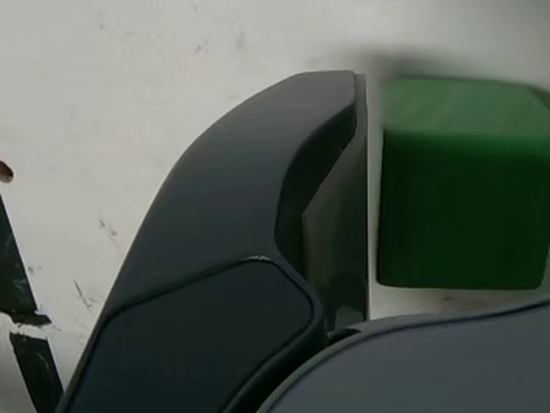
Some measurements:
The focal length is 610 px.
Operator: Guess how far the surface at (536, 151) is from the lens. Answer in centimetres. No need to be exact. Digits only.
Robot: 12
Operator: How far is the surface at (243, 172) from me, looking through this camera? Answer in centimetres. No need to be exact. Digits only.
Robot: 9
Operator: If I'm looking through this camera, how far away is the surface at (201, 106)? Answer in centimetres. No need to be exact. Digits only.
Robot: 19
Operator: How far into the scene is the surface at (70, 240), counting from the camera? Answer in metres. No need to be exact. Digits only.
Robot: 0.24
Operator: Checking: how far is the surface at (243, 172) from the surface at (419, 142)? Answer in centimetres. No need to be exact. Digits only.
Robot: 4
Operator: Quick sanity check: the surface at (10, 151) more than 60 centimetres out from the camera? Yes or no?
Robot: no
